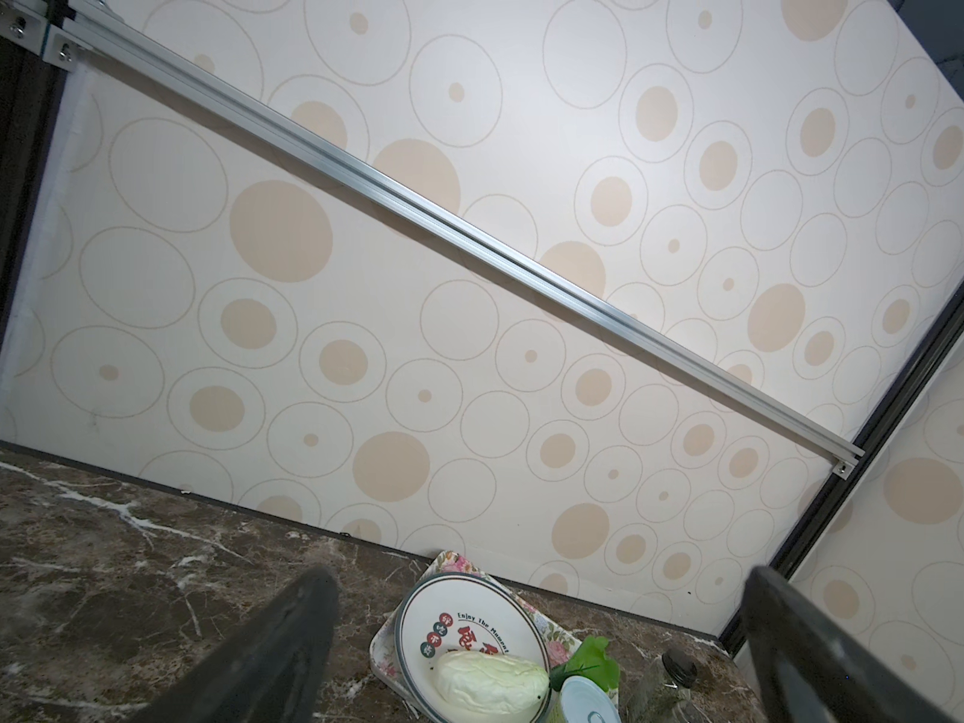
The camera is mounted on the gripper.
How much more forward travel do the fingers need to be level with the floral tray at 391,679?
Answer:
Around 17.0 cm to go.
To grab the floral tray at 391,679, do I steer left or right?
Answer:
I'm going with left.
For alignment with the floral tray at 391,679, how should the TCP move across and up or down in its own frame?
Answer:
Shift 13.9 cm to the left and 36.1 cm down.
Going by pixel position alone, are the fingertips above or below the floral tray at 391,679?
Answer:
In the photo, the fingertips are above the floral tray at 391,679.
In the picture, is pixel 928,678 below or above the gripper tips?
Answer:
In the picture, pixel 928,678 is below the gripper tips.
